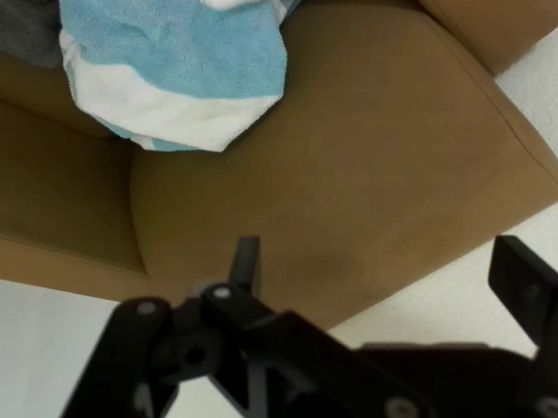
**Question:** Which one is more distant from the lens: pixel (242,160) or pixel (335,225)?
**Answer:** pixel (242,160)

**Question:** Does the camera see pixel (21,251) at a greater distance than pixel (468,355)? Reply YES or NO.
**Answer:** YES

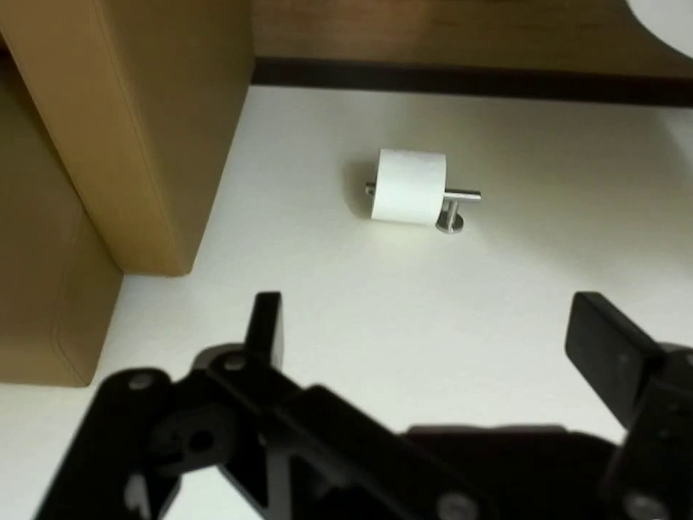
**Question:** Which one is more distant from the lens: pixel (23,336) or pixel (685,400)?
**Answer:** pixel (23,336)

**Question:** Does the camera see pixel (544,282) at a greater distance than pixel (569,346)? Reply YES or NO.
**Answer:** YES

